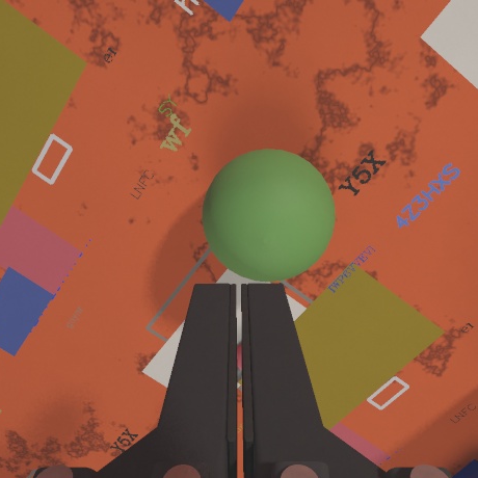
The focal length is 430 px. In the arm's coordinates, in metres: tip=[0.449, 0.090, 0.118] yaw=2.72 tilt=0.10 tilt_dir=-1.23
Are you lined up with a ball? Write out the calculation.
Ball: pixel (268, 215)
Where the gripper would land: (250, 230)
Offset right in the picture ≈ 0.007 m
Offset up in the picture ≈ 0.006 m
Picture right, in the arm's axes = (cos(yaw), sin(yaw)) = (cos(2.72), sin(2.72)) = (-0.912, 0.409)
Picture up, in the arm's axes = (-sin(yaw), cos(yaw)) = (-0.409, -0.912)
Move = offset right × picture right + offset up × picture up = 0.007 × (-0.912, 0.409) + 0.006 × (-0.409, -0.912) = (-0.009, -0.003) m
New position = tip + move = (0.449, 0.090) + (-0.009, -0.003) = (0.440, 0.087) m
Distance to move = √((-0.009)² + (-0.003)²) = 0.009 m
Lined up (within 0.02 m)? 0.009 < 0.02, so yes
